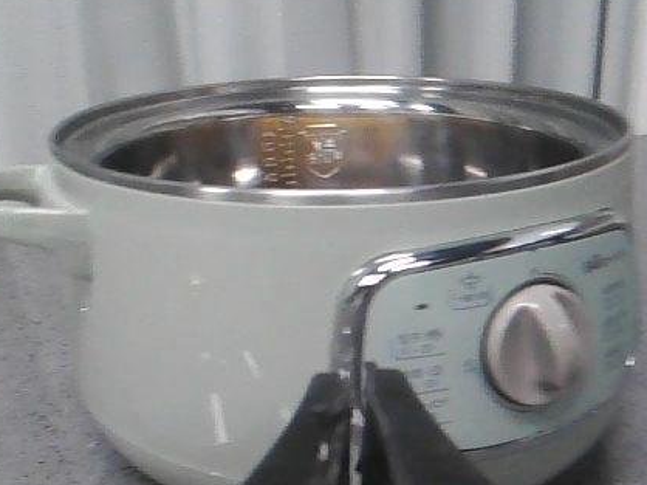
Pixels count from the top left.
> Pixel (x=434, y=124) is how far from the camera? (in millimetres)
432 millimetres
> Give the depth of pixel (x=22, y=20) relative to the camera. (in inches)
23.9 inches
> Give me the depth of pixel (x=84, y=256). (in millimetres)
274 millimetres
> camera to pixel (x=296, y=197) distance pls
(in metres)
0.230 metres
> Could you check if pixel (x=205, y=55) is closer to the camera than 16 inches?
no
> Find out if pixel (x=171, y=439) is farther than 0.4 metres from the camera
no
